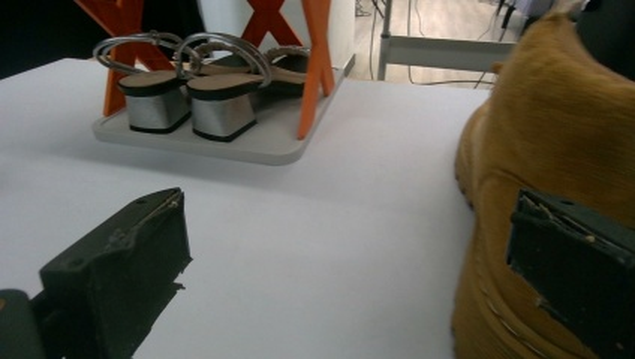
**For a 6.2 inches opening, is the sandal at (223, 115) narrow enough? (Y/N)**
Y.

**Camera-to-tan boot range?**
4.5 inches.

